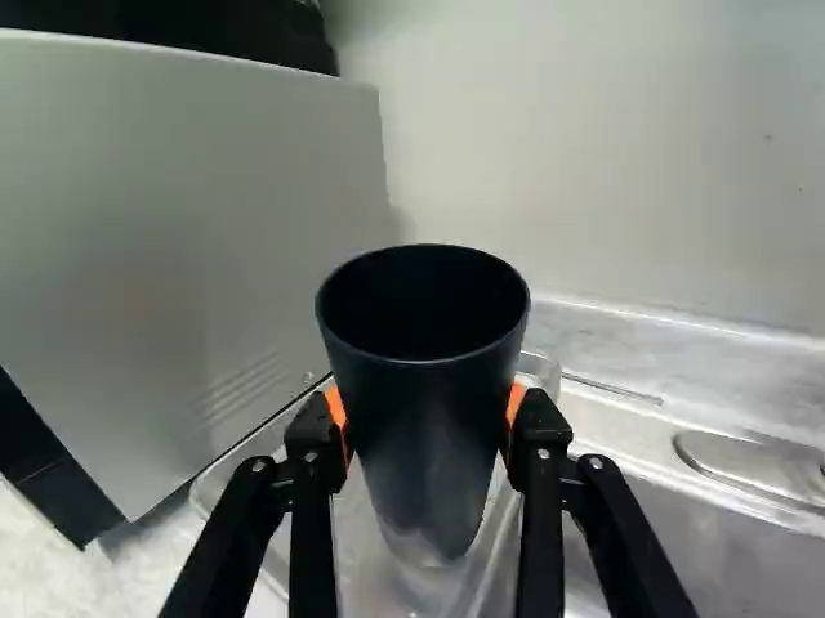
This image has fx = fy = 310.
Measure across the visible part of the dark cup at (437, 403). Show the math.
Actual size ≈ 6.1 cm
Opposite edges: (337, 385), (505, 416)
Size in pixels = √((505 − 337)² + (416 − 385)²) = 171 px
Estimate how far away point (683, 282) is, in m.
0.323
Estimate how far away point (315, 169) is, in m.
0.283
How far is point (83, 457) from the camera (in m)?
0.185
